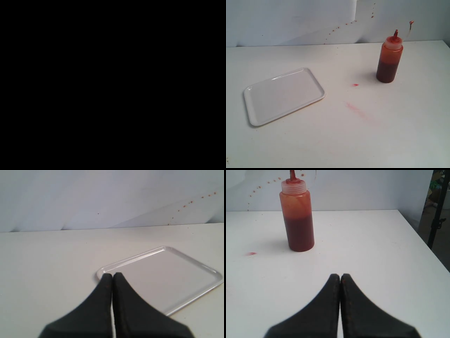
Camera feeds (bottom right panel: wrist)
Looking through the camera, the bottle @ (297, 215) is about 429 mm away.
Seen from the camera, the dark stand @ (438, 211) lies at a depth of 702 mm.
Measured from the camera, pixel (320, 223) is 606 mm away.
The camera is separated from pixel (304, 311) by 72 mm.
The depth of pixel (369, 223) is 602 mm.
